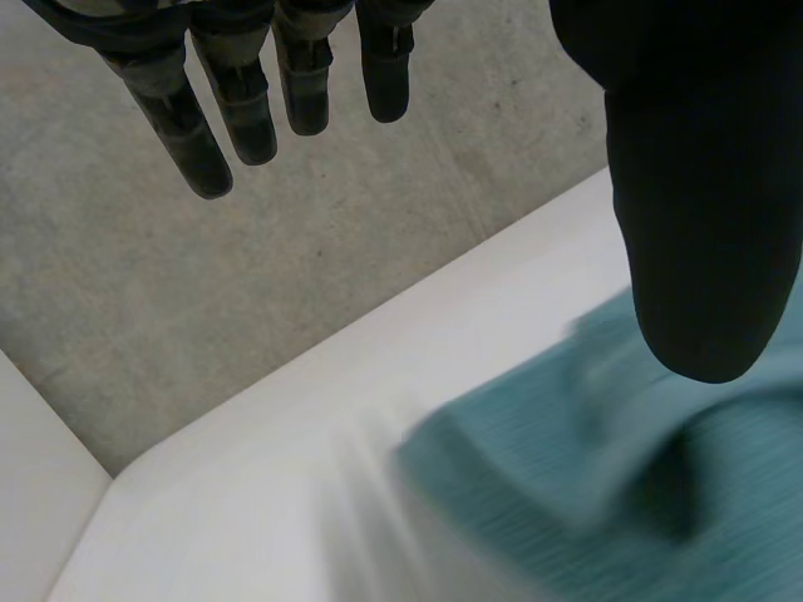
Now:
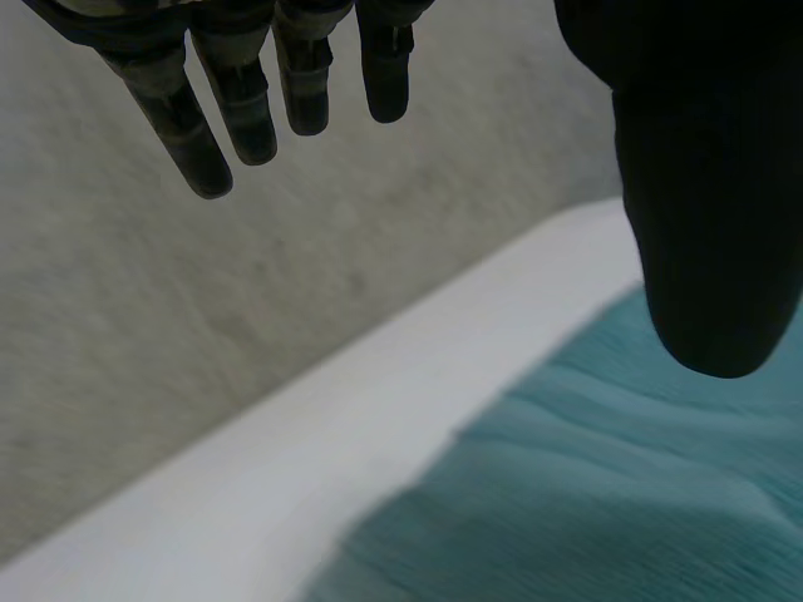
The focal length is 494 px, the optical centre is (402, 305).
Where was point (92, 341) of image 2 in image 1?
[365, 171]
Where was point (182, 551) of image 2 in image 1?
[486, 319]
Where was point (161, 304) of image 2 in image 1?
[416, 139]
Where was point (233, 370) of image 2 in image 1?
[474, 204]
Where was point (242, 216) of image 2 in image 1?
[483, 54]
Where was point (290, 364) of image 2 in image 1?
[521, 201]
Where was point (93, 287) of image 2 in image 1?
[364, 123]
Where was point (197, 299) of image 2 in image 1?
[445, 135]
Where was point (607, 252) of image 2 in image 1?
out of view
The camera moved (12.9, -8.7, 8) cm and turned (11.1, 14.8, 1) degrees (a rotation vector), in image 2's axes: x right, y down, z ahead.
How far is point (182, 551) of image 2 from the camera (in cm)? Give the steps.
Same point in image 1: (486, 319)
Lens distortion: small
Corrected for the turn = (486, 319) rotated by (-11.1, -14.8, -1) degrees = (359, 416)
Disparity in x = 359 - 182 = 177 px
Pixels from centre = 359 - 402 = -43 px
Depth = (focal length * move right - pixels from centre * move ahead) / disparity = (494 * 12.9 - (-43) * 8) / 177 = (6372.6 - (-344)) / 177 = 6716.6 / 177 = 37.9 cm
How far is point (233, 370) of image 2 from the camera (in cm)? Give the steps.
Same point in image 1: (474, 204)
Lens distortion: small
Corrected for the turn = (474, 204) rotated by (-11.1, -14.8, -1) degrees = (344, 302)
Disparity in x = 344 - 233 = 111 px
Pixels from centre = 344 - 402 = -58 px
Depth = (focal length * move right - pixels from centre * move ahead) / disparity = (494 * 12.9 - (-58) * 8) / 111 = (6372.6 - (-464)) / 111 = 6836.6 / 111 = 61.6 cm
